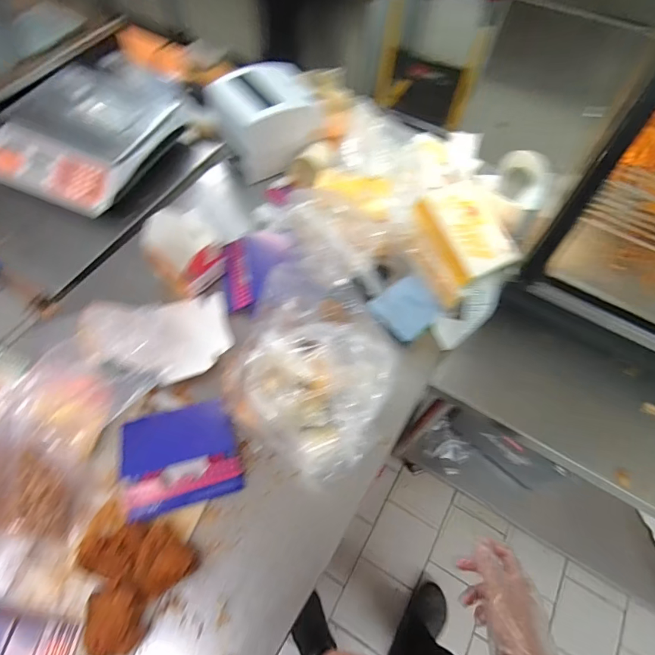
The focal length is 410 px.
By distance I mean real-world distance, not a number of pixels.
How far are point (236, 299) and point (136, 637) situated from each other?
1.842 ft

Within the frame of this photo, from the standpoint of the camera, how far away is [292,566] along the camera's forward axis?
2.038 feet

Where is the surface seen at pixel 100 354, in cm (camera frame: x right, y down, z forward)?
(-35.3, 4.2, 63.7)

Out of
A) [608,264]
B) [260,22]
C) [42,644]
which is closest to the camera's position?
[42,644]

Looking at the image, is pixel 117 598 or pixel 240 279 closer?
pixel 117 598

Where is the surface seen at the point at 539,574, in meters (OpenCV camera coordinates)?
(0.705, 0.822, 1.357)

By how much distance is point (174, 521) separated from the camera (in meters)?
0.637

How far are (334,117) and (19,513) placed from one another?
104.3cm

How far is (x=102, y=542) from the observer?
1.939 feet

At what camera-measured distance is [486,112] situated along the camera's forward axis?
188.6 cm

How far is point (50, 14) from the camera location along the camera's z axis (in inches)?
43.08

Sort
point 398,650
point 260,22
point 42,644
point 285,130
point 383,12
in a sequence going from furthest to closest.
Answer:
point 260,22
point 383,12
point 398,650
point 285,130
point 42,644

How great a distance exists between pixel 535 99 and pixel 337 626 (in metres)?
2.101

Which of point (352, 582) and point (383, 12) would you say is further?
point (383, 12)

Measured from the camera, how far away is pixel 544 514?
1368 mm

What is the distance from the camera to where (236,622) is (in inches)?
23.07

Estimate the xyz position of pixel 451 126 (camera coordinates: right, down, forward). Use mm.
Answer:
(646, -1051, 2138)

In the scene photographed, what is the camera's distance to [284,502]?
0.661 metres

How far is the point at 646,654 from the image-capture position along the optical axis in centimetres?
125.9

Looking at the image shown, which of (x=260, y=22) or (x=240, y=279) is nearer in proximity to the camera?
(x=240, y=279)

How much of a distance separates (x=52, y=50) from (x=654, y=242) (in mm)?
1504

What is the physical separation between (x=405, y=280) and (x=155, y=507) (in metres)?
0.627

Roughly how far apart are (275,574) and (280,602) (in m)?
0.037
